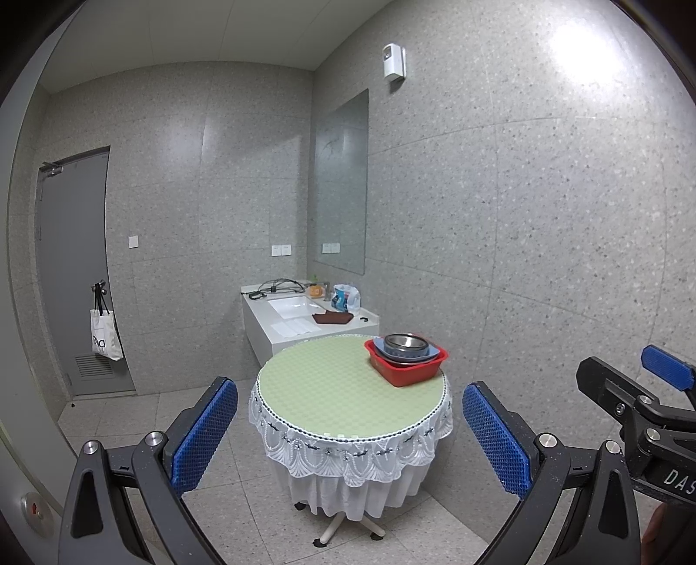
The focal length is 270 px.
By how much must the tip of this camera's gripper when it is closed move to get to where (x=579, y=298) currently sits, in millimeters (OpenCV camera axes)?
(694, -50, 452)

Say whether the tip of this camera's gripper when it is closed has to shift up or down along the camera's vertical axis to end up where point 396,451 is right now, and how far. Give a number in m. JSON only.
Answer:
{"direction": "down", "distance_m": 0.363}

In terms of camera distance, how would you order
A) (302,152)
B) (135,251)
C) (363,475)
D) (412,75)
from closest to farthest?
(363,475), (412,75), (135,251), (302,152)

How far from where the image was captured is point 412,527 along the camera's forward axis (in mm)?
1017

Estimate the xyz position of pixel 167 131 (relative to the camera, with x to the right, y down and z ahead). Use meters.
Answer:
(-1.435, -1.389, 1.495)

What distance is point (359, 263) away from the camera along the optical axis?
1.62m

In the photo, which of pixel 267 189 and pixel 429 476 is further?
pixel 267 189

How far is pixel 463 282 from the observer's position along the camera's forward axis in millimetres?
988

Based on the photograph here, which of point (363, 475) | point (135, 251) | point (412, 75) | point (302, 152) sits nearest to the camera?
point (363, 475)

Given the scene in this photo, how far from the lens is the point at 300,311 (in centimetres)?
170.7

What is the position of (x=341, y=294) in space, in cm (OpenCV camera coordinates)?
(-2.5, -5.8, 166.4)

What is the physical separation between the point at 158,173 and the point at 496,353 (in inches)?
97.14

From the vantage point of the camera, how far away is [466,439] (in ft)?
3.31

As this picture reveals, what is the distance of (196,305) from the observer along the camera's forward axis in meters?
2.01

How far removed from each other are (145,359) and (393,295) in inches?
83.08

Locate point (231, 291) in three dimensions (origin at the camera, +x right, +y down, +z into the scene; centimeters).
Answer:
(-95.4, -10.5, 212.8)

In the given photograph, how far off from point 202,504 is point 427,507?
1.24m

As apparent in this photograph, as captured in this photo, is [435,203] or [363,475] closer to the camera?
[363,475]

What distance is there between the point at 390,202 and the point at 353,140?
0.60m

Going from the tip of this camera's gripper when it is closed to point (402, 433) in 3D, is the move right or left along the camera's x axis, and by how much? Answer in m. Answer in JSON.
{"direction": "right", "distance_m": 0.148}

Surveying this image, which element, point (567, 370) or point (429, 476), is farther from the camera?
point (429, 476)

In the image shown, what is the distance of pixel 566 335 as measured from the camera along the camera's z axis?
0.63 m

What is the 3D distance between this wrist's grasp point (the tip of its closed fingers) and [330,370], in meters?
0.81

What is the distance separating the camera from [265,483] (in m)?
1.25

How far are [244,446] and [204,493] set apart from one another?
17.73 inches

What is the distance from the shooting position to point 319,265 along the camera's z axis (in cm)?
212.4

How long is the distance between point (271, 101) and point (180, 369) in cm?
251.1
